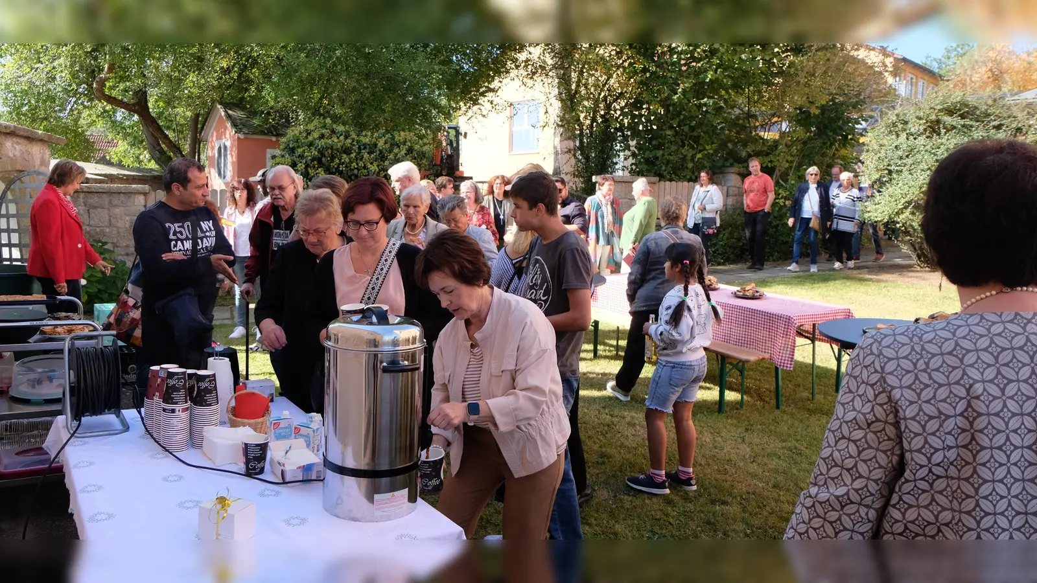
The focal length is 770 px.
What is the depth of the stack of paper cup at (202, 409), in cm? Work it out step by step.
Edges: (200, 369), (200, 448)
Physical span: about 28.1 cm
Span in pixels = 448 - 369 = 79 px
Distance = focal length * physical span / span in pixels = 770 * 28.1 / 79 = 273.9 cm
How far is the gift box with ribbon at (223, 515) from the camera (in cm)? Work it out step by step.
Edges: (198, 517), (255, 517)
Physical span: about 14.3 cm
Span in pixels = 255 - 198 = 57 px
Distance = focal length * physical span / span in pixels = 770 * 14.3 / 57 = 193.2 cm
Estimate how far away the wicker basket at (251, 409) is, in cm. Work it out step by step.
Edges: (255, 390), (256, 432)
Physical span: about 15.2 cm
Span in pixels = sqrt((256 - 255)^2 + (432 - 390)^2) = 42 px
Distance = focal length * physical span / span in pixels = 770 * 15.2 / 42 = 278.7 cm
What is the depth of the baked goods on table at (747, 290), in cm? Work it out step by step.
Edges: (733, 293), (764, 293)
Physical span: about 28.3 cm
Span in pixels = 764 - 733 = 31 px
Distance = focal length * physical span / span in pixels = 770 * 28.3 / 31 = 702.9 cm
